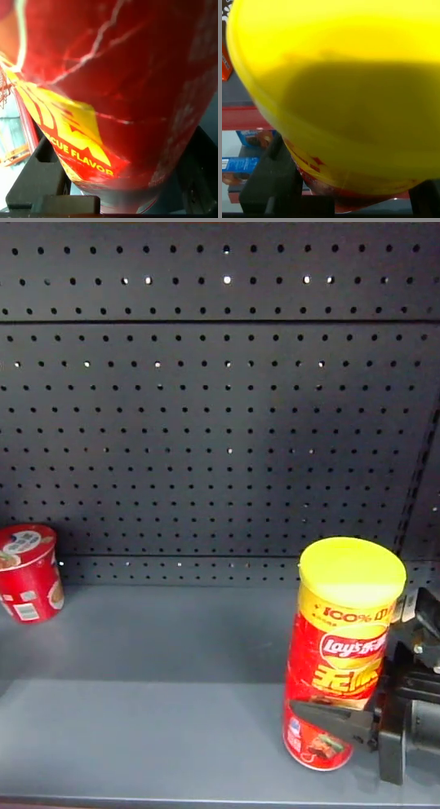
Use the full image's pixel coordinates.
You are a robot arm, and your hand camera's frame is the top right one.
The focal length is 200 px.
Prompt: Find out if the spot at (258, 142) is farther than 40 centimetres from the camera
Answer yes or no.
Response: yes

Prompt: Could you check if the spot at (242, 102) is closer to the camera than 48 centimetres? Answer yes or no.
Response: yes

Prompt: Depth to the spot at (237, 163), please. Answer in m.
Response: Maybe 0.599 metres.

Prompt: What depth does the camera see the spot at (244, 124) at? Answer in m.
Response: Looks like 0.310 metres.

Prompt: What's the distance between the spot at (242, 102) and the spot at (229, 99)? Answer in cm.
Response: 2.3 centimetres

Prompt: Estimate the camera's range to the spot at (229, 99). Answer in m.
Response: Around 0.312 metres.

